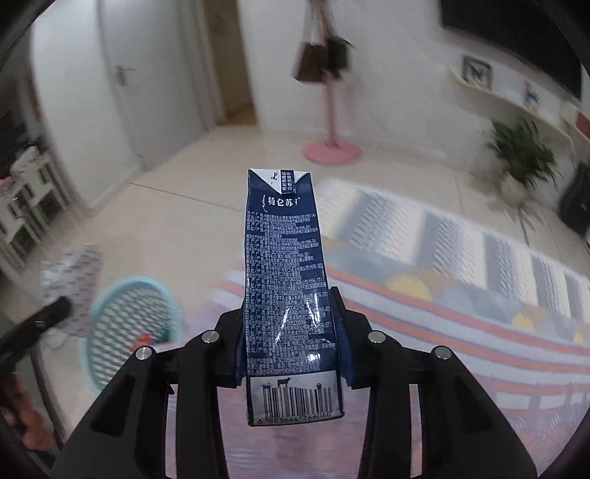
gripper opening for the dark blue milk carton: 3.6 centimeters.
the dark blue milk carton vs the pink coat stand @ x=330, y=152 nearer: The dark blue milk carton.
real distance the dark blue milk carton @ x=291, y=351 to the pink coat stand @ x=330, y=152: 138.6 centimeters.
